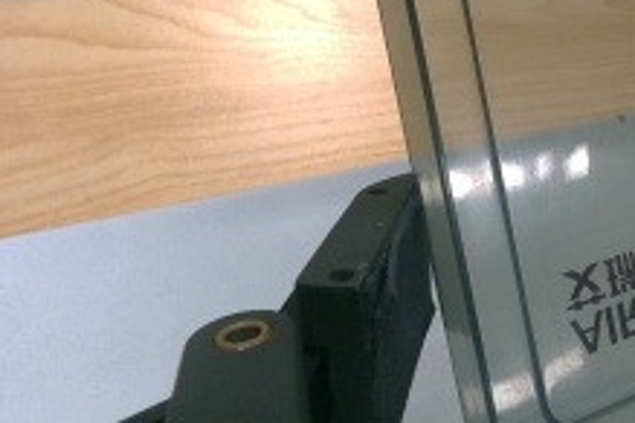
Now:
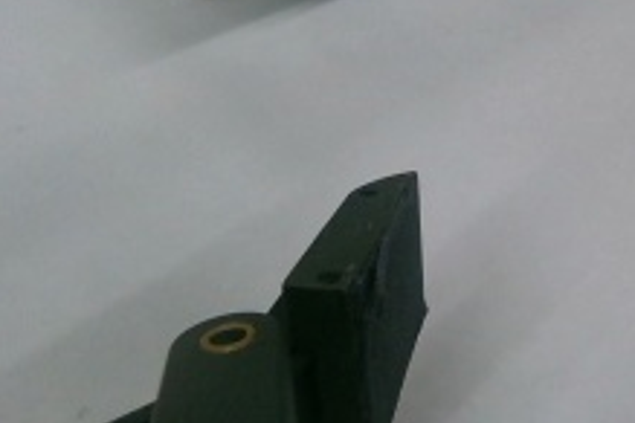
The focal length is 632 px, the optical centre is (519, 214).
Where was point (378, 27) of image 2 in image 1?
out of view
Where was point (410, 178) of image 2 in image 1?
on the gripper
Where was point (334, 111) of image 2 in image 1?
out of view
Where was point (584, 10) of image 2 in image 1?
out of view
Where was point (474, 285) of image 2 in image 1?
out of view
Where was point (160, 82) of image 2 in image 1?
out of view
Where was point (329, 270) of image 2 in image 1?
on the gripper
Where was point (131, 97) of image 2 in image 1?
out of view
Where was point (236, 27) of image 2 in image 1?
out of view
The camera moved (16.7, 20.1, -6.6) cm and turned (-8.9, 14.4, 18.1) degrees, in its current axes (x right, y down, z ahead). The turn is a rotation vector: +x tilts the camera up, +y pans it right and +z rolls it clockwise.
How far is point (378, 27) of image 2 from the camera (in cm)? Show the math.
In image 1: out of view, so can't triangulate
Depth by eye: about 18.6 cm
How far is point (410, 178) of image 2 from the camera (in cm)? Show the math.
In image 1: it moves with the camera, so can't triangulate
Depth by eye: about 9.8 cm
